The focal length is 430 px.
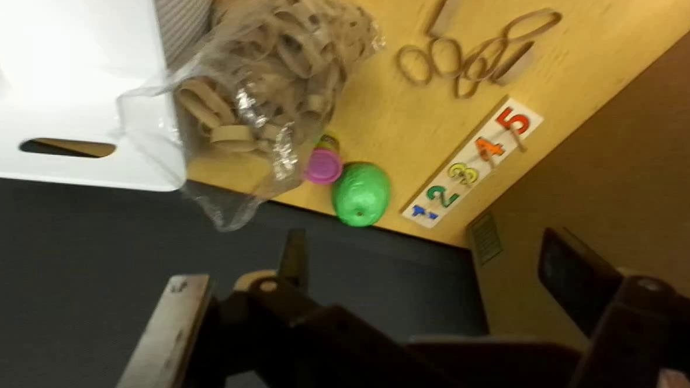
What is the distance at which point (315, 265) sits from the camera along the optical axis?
629mm

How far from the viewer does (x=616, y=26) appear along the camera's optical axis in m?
0.433

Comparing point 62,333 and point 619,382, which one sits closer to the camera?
point 619,382

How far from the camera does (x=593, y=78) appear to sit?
467mm

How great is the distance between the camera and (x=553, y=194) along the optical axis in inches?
19.44

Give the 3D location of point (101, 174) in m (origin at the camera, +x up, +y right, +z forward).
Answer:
(0.019, -0.237, 0.420)

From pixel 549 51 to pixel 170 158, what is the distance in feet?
1.294

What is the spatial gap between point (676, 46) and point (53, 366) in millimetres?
740

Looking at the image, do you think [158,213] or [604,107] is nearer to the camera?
[604,107]

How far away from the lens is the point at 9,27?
19.01 inches

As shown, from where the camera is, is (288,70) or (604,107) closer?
(288,70)

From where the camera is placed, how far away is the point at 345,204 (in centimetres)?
52.9

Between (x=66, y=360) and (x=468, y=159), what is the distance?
521mm

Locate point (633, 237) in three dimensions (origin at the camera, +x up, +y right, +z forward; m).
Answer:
(-0.039, 0.261, 0.385)

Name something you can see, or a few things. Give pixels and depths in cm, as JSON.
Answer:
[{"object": "pink-lidded pot", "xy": [323, 166], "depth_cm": 51.1}, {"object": "number board", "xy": [474, 163], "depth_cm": 53.8}, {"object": "green ball", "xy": [360, 194], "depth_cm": 52.1}]

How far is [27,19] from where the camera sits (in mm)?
477

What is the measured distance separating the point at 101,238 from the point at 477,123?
0.500 m

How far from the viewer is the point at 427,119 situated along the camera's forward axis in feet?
1.703
